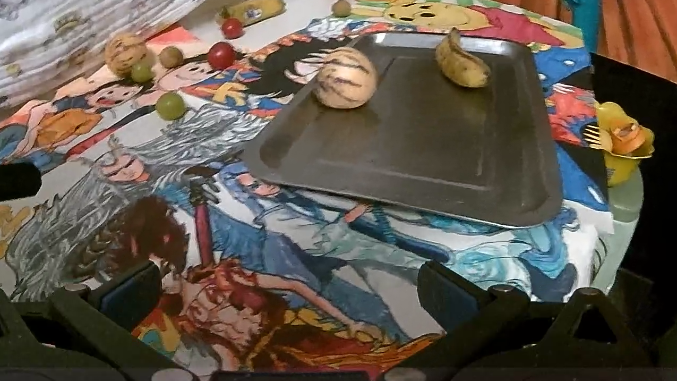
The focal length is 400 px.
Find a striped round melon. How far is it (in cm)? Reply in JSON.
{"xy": [346, 79], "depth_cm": 29.8}
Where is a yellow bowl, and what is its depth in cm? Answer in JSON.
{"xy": [625, 137], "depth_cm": 50.9}
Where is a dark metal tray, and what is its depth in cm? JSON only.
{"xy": [444, 148], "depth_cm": 26.7}
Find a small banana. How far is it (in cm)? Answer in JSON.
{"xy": [463, 63], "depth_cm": 31.9}
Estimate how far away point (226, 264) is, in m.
0.204
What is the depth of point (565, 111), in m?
0.293
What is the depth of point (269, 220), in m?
0.229
